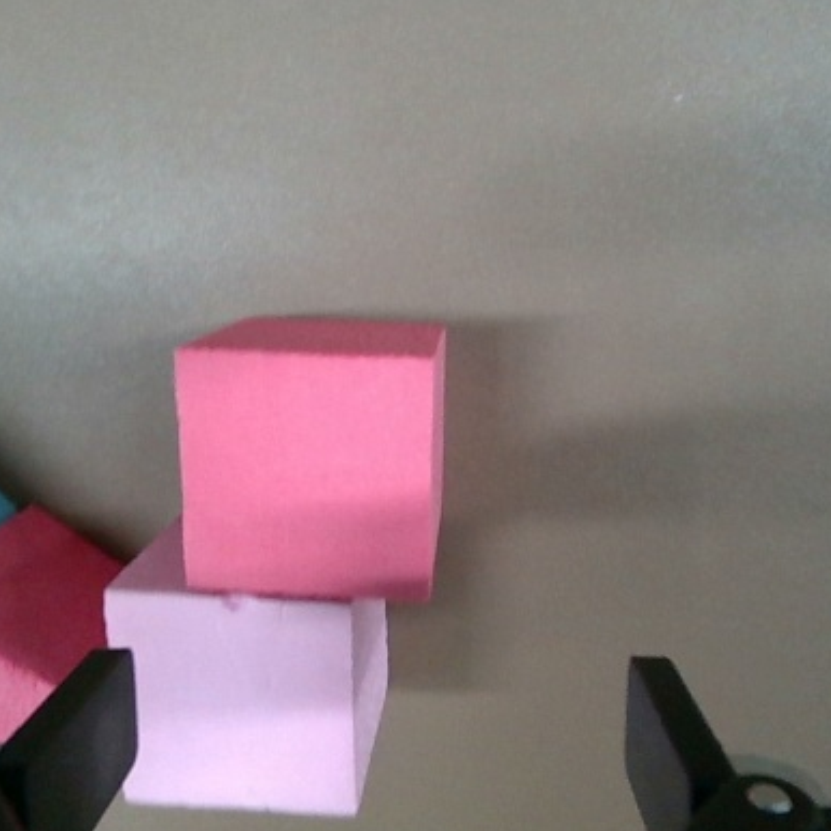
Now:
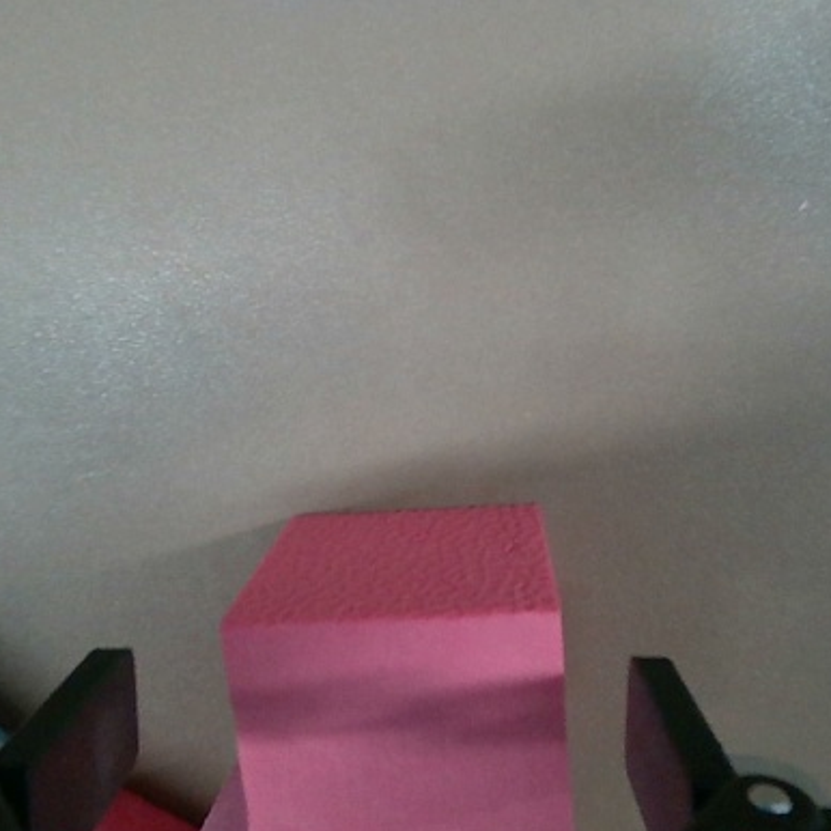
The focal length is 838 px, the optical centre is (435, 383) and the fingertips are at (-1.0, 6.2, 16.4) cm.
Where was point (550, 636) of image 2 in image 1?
[423, 376]
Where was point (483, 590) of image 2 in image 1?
[381, 350]
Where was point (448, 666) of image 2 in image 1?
[348, 395]
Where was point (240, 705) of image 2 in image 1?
[183, 417]
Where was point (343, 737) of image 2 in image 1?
[261, 449]
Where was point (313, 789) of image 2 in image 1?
[235, 489]
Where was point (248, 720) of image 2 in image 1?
[189, 429]
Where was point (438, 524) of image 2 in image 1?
[360, 325]
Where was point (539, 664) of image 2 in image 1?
[414, 399]
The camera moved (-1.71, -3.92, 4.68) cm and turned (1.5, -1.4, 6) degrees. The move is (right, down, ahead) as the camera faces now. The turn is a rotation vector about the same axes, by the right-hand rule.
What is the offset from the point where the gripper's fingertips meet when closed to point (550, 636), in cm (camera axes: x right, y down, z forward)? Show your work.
Same point in image 1: (423, 376)
Lens distortion: small
With the camera's turn undone = (423, 376) rotated by (-1.5, 1.4, -6) degrees = (444, 398)
Parallax in y = 398 − 636 = -238 px
Pixels from centre = 398 − 383 = 15 px
Depth = (focal length × move down − pixels from centre × move ahead) ÷ parallax = (838 × (-3.92) − 15 × 4.68) ÷ (-238) = (-3284.96 − 70.2) ÷ (-238) = -3355.16 ÷ (-238) = 14.1 cm
Right of the camera = (x − centre x) × depth ÷ focal length = (550 − 435) × 14.1 ÷ 838 = 1.9 cm
Down from the camera = (y − centre y) × depth ÷ focal length = (636 − 383) × 14.1 ÷ 838 = 4.3 cm
Offset = (right, down, depth) − fingertips = (1.9, 4.3, 14.1) − (-1.0, 6.2, 16.4) = (2.9, -1.9, -2.3) cm
Between the fingers? no
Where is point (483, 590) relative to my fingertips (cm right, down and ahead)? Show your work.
Same point in image 1: (381, 350)
Lens distortion: small
With the camera's turn undone = (381, 350) rotated by (-1.5, 1.4, -6) degrees = (400, 377)
Parallax in y = 377 − 590 = -213 px
Pixels from centre = 377 − 383 = -6 px
Depth = (focal length × move down − pixels from centre × move ahead) ÷ parallax = (838 × (-3.92) − (-6) × 4.68) ÷ (-213) = (-3284.96 − (-28.08)) ÷ (-213) = -3256.88 ÷ (-213) = 15.3 cm
Right of the camera = (x − centre x) × depth ÷ focal length = (483 − 435) × 15.3 ÷ 838 = 0.9 cm
Down from the camera = (y − centre y) × depth ÷ focal length = (590 − 383) × 15.3 ÷ 838 = 3.8 cm
Offset = (right, down, depth) − fingertips = (0.9, 3.8, 15.3) − (-1.0, 6.2, 16.4) = (1.9, -2.4, -1.1) cm
Between the fingers? no
